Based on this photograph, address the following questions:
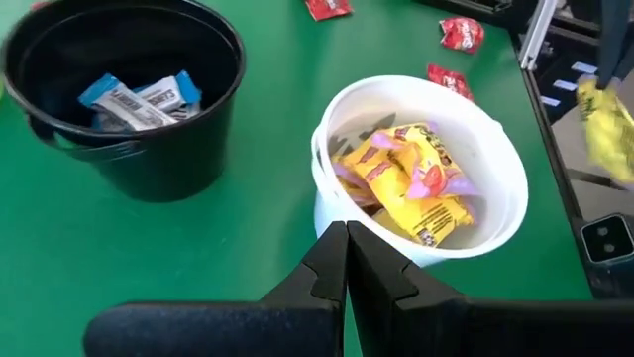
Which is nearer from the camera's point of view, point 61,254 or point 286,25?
point 61,254

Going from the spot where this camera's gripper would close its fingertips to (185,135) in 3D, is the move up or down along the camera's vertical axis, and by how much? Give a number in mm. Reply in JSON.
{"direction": "up", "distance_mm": 48}

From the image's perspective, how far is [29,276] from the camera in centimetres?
23.3

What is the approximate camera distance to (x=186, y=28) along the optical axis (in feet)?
0.874

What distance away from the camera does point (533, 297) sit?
0.306 metres

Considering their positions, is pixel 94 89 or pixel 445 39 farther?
pixel 445 39

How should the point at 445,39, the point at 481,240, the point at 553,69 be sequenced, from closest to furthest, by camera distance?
1. the point at 481,240
2. the point at 445,39
3. the point at 553,69

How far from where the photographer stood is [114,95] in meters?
0.261

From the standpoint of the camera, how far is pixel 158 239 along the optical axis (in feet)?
0.870

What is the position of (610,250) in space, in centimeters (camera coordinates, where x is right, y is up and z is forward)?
(29.1, -6.9, 31.7)

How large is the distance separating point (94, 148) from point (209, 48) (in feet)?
0.434

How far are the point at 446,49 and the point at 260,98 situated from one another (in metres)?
0.315

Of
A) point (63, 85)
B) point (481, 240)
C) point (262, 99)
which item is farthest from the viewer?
point (262, 99)

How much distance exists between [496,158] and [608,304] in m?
0.236

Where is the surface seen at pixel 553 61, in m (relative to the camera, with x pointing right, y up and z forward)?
(0.444, 0.227, 0.603)

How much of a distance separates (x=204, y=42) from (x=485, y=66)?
42.4 cm

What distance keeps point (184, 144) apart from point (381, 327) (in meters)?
0.183

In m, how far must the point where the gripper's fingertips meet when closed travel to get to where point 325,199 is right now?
0.107

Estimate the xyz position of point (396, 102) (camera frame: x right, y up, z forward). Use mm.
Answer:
(65, 66, 268)

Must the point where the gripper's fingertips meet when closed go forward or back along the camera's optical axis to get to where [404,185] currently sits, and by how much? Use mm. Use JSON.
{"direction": "forward", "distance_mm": 122}

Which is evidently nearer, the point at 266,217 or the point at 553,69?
the point at 266,217

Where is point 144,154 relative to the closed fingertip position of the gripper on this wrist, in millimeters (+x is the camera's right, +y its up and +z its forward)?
(-118, 36, 86)

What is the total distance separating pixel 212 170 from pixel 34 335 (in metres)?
0.165

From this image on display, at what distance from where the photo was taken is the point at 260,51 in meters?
0.410

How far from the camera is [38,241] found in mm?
246

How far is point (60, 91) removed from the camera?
0.237 m

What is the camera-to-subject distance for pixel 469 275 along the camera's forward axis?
0.305 metres
